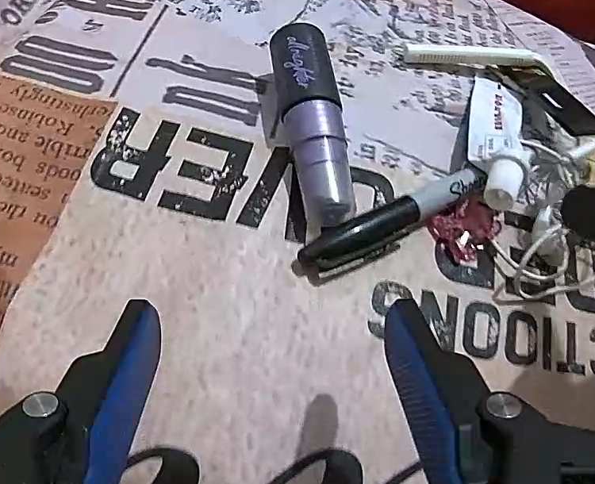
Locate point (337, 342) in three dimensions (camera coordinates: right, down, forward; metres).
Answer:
(0.014, 0.034, 0.163)

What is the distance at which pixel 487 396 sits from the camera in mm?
83

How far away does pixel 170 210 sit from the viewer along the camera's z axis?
17.5 centimetres

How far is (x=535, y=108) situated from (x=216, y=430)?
0.677 feet

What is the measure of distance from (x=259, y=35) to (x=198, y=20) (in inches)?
1.30

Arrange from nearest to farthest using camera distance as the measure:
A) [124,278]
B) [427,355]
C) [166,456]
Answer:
[427,355] < [166,456] < [124,278]

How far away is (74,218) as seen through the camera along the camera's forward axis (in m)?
0.167

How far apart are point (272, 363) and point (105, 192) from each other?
0.088 m

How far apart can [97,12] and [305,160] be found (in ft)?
0.490

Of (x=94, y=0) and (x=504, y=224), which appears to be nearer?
(x=504, y=224)

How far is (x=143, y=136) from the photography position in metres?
0.189

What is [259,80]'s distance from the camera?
0.699ft

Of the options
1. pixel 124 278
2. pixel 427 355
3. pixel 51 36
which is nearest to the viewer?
pixel 427 355

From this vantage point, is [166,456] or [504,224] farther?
[504,224]

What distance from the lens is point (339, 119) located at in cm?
18.2

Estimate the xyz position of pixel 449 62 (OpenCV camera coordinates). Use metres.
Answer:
(0.081, -0.092, 0.234)

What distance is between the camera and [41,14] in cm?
21.5

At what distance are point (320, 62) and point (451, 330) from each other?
11.7 centimetres

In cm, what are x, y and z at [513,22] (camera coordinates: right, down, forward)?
(14.5, -14.0, 27.4)

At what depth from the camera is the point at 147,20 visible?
0.733ft

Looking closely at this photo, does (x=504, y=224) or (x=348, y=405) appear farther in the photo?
(x=504, y=224)

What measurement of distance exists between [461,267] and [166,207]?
115mm

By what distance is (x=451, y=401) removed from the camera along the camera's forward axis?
0.277 feet
